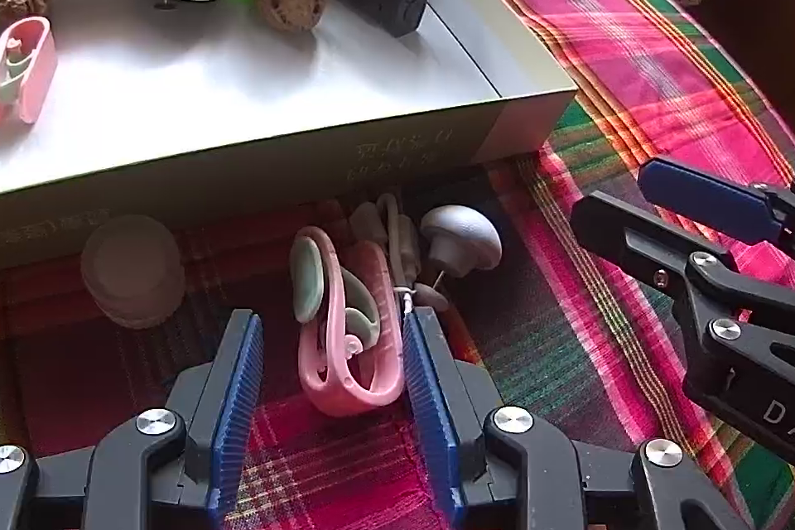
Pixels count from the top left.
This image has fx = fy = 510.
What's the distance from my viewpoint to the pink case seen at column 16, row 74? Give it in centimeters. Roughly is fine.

The pink case seen at column 16, row 74 has a depth from the camera of 16 centimeters.

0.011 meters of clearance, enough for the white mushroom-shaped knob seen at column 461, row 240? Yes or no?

no

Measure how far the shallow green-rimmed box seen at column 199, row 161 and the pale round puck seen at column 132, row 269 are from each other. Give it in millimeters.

The distance of the shallow green-rimmed box seen at column 199, row 161 from the pale round puck seen at column 132, row 269 is about 33 millimeters.

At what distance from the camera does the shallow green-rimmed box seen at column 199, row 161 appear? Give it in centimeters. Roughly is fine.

The distance from the camera to the shallow green-rimmed box seen at column 199, row 161 is 13 centimeters.

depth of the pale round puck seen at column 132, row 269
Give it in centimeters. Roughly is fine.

From the lens, the pale round puck seen at column 132, row 269 is about 12 centimeters away.

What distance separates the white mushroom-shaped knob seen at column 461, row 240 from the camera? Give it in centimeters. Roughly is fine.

In this image, the depth of the white mushroom-shaped knob seen at column 461, row 240 is roughly 14 centimeters.

